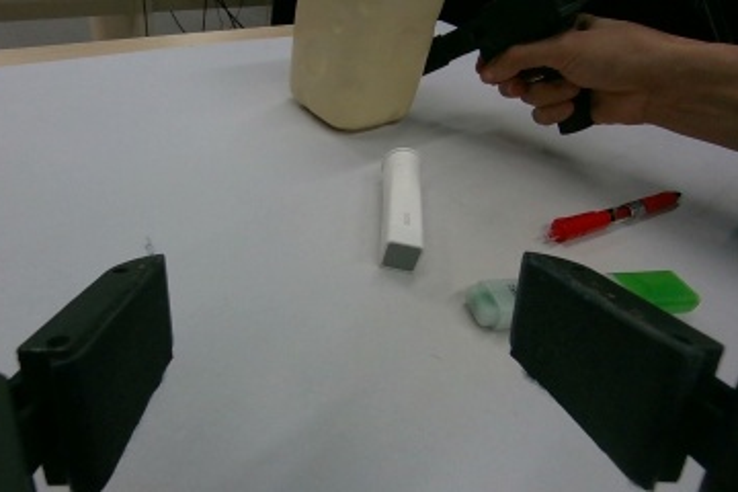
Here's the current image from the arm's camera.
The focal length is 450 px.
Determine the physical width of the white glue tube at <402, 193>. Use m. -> It measures about 0.020 metres.
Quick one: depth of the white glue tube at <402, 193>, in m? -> Around 0.254 metres.
